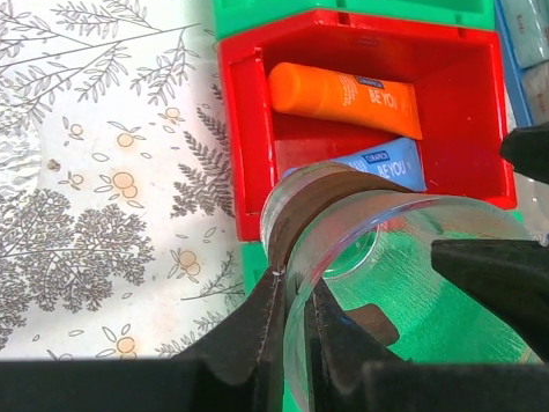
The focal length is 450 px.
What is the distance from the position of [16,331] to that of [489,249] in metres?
0.24

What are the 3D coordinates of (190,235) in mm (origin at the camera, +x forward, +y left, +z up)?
(285, 52, -19)

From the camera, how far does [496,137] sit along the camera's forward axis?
0.969 feet

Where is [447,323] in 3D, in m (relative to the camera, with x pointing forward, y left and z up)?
(0.163, -0.064, -0.044)

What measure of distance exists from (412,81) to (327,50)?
4.41 inches

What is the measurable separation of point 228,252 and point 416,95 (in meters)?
0.20

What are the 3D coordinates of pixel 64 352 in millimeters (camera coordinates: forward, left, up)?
(251, 116, -81)

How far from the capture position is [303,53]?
271 mm

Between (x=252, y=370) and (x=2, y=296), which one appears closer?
(x=252, y=370)

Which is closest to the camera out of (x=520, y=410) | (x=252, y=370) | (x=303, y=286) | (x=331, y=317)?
(x=520, y=410)

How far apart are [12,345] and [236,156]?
0.16m

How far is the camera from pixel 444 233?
15.7 centimetres

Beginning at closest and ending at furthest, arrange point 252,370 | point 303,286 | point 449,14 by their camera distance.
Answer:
1. point 252,370
2. point 303,286
3. point 449,14

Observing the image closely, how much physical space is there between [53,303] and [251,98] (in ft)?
0.52

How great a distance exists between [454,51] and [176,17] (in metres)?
0.18

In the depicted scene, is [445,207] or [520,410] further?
[445,207]

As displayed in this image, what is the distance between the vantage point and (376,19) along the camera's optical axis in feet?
0.85

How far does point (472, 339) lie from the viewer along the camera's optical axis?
15.5 cm

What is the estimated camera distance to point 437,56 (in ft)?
1.00

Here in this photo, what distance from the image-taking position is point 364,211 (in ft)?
0.44

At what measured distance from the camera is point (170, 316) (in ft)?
0.90

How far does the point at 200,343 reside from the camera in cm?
8.8

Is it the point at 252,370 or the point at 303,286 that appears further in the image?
the point at 303,286
